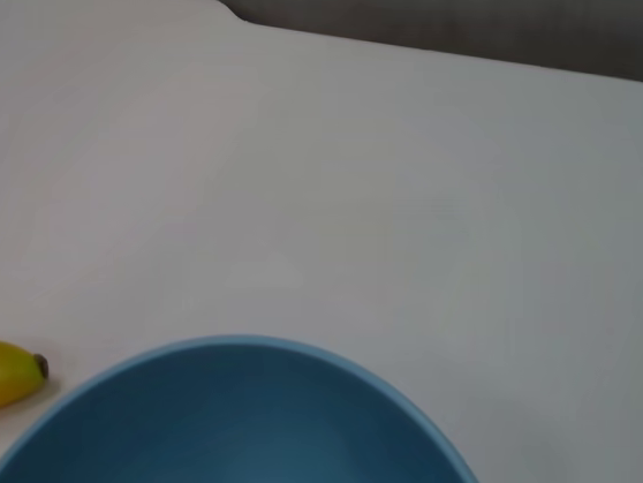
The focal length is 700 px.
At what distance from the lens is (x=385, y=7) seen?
1.701 feet

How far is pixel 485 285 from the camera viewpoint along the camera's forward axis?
35.4cm

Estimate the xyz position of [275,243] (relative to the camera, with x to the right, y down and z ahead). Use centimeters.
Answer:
(-2.6, 0.1, 39.5)

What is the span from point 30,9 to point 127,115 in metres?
0.204

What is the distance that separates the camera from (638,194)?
37.5 centimetres

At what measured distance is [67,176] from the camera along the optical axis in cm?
46.4

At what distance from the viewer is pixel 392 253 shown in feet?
1.236

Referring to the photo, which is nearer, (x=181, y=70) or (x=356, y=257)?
(x=356, y=257)

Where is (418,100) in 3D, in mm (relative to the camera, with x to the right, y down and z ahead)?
(63, -91, 454)

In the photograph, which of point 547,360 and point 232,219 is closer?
point 547,360

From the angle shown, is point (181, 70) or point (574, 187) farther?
point (181, 70)

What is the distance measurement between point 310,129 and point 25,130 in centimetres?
21.0

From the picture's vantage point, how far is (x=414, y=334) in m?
0.342

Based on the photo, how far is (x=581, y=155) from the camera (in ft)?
1.314

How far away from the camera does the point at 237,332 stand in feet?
1.196

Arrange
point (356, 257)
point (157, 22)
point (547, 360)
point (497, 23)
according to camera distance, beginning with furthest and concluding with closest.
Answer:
point (157, 22), point (497, 23), point (356, 257), point (547, 360)

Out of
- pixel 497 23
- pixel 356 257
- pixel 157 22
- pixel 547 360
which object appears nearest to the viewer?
pixel 547 360

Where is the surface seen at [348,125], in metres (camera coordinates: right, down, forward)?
(0.018, -0.075, 0.451)

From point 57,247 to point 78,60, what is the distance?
0.197 metres

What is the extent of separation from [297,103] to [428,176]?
116mm

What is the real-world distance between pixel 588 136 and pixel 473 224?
0.093 metres

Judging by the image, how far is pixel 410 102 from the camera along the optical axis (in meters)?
0.455

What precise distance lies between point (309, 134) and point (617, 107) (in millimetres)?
188
